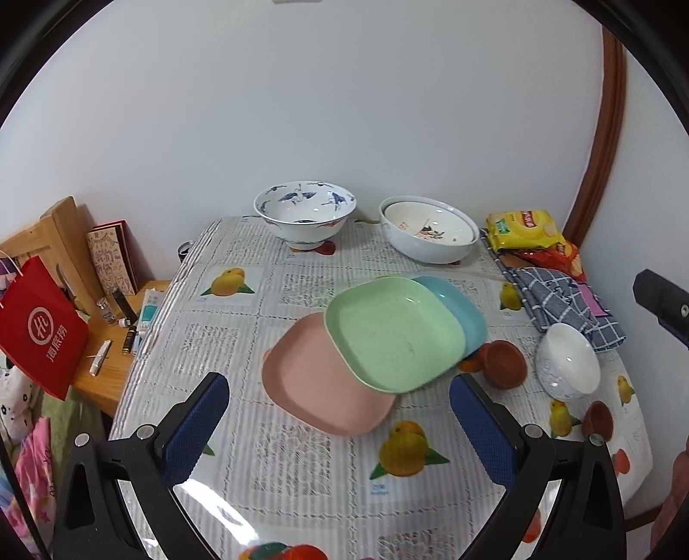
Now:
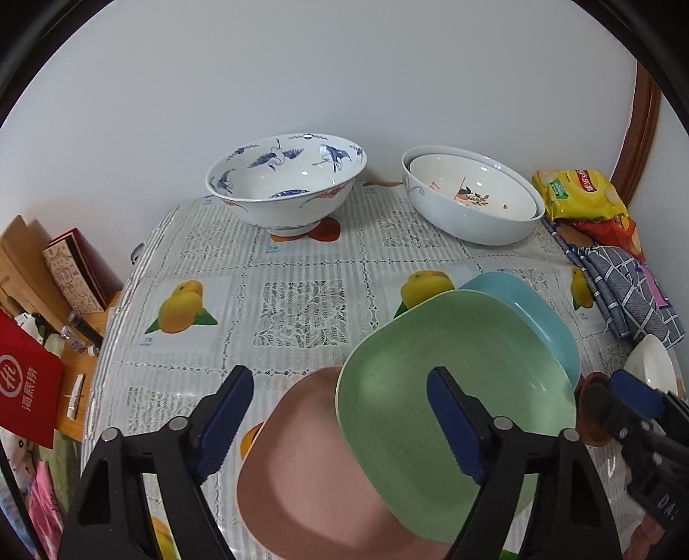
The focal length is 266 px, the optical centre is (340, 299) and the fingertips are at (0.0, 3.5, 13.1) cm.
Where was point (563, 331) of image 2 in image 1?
[475, 314]
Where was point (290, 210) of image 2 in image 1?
[305, 232]
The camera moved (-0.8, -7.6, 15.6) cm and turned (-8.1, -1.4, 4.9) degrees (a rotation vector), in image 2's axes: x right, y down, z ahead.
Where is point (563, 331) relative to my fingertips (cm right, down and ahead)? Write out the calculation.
In image 1: (475, 314)
Lens distortion: too large to triangulate
Depth by eye ≈ 18.5 cm
Right of the camera ≈ 21.4 cm
Down from the camera ≈ 3.1 cm
From the fingertips = (right, down, depth) - fingertips = (21.4, 3.1, 18.5) - (0.0, 3.5, 13.1) = (21.4, -0.4, 5.4) cm
Between the fingers? no
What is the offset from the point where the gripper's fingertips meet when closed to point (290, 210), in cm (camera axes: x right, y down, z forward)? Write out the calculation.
In image 1: (305, 232)
Lens distortion: too large to triangulate
Depth by eye ≈ 22.8 cm
Right of the camera ≈ -4.5 cm
Down from the camera ≈ -8.1 cm
From the fingertips = (right, down, depth) - fingertips = (-4.5, -8.1, 22.8) - (0.0, 3.5, 13.1) = (-4.5, -11.6, 9.7) cm
Between the fingers? no
